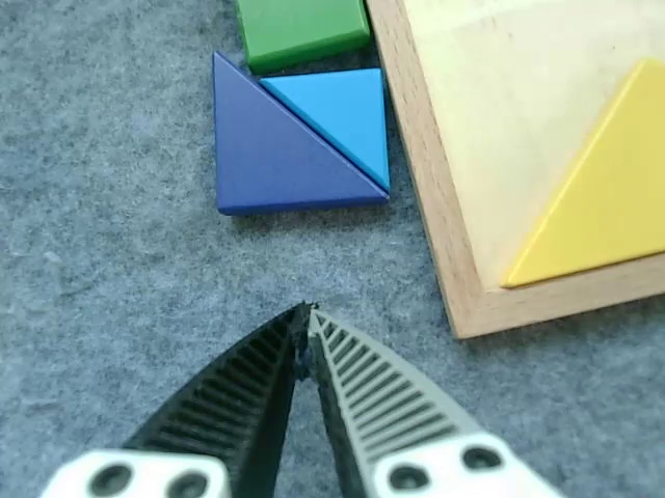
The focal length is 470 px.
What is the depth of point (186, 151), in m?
0.141
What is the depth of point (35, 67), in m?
0.148
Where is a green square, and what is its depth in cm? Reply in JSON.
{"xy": [302, 25], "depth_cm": 12.9}
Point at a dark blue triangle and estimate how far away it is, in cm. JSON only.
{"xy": [265, 156], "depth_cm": 12.7}
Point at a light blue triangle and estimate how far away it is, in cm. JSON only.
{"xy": [348, 109], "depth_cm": 12.6}
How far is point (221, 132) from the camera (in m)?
0.129
